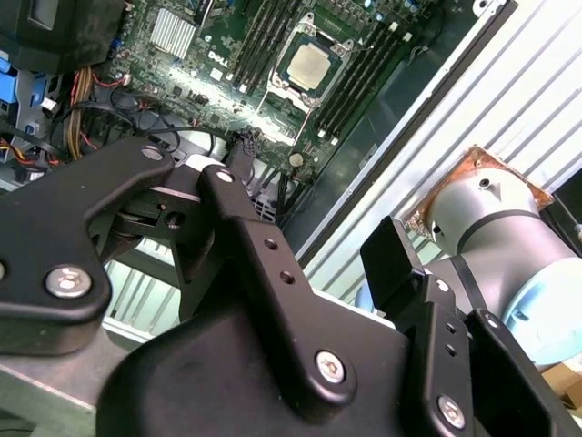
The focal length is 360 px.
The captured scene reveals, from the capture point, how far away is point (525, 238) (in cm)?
40.4

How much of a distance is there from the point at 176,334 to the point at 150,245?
390mm

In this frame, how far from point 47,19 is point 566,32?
562mm

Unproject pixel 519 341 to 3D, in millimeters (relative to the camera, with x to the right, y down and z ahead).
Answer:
(235, 129, 364)

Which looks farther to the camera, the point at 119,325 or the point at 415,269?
the point at 119,325

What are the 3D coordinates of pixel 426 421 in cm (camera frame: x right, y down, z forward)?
(2.5, 3.8, 6.5)

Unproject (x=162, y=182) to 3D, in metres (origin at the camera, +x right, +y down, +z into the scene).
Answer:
(-0.036, -0.009, 0.102)

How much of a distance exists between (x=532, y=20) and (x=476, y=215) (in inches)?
9.46

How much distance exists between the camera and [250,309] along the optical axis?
0.076m

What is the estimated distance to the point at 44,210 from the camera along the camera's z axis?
6.9 centimetres

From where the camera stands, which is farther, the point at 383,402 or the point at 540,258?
the point at 540,258

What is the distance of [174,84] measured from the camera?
463 mm

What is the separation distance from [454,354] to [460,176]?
19.27 inches

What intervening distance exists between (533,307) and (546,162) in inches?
10.63

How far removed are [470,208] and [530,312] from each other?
6.55 inches

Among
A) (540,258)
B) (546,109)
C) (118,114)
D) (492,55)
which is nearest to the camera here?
(540,258)

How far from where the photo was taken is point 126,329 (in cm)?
73.7

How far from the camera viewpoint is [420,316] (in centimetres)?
9.9

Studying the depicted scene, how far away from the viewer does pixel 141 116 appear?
48.1 cm

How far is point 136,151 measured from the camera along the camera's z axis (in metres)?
0.100

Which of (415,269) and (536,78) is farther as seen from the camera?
(536,78)

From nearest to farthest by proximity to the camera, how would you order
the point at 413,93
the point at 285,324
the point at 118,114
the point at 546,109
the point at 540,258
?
the point at 285,324, the point at 413,93, the point at 540,258, the point at 118,114, the point at 546,109

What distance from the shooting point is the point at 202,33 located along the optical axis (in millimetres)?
430
